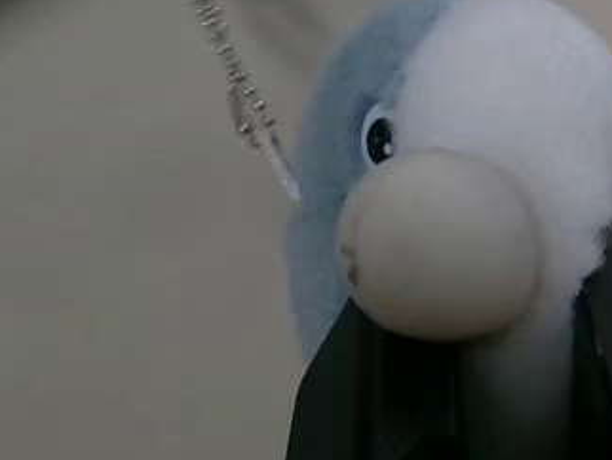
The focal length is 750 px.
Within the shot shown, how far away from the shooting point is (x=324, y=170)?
0.340ft

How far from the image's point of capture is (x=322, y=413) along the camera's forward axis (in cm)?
6.5

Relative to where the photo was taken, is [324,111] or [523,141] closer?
[523,141]

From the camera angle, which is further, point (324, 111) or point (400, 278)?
point (324, 111)

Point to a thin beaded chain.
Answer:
[206,21]

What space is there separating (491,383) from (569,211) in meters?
0.018

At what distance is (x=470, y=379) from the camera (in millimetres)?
70

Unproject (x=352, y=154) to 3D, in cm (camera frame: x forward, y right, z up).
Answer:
(9.8, 0.6, 1.0)

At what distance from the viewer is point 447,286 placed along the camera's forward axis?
64 millimetres

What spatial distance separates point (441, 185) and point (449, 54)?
23mm

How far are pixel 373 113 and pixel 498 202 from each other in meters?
0.033

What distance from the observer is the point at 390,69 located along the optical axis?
9.1 cm

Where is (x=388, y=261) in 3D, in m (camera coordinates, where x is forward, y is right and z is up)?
(0.065, 0.007, -0.003)

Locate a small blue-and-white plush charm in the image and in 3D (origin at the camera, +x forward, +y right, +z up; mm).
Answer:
(489,162), at (68, 17, 6)

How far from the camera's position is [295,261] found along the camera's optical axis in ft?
0.363

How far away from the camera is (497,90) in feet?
0.246

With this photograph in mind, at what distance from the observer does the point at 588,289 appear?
6.8 centimetres
